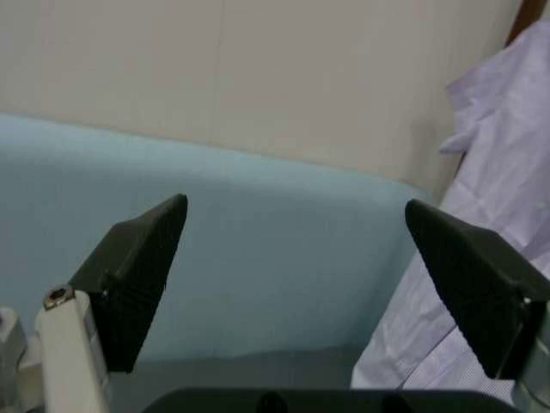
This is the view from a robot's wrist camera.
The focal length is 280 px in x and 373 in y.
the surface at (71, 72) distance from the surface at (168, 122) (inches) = 6.8
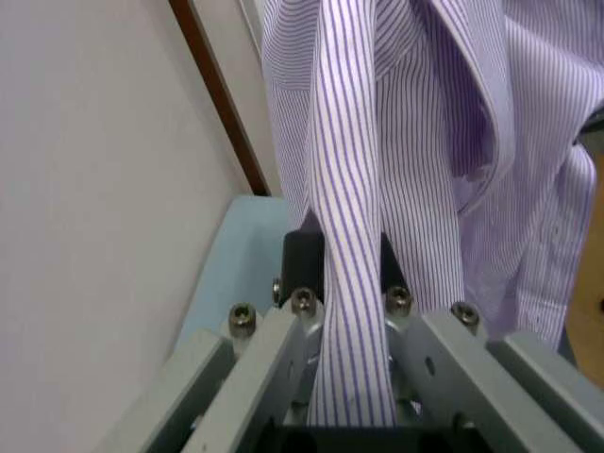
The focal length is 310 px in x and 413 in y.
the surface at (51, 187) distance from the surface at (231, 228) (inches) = 15.1
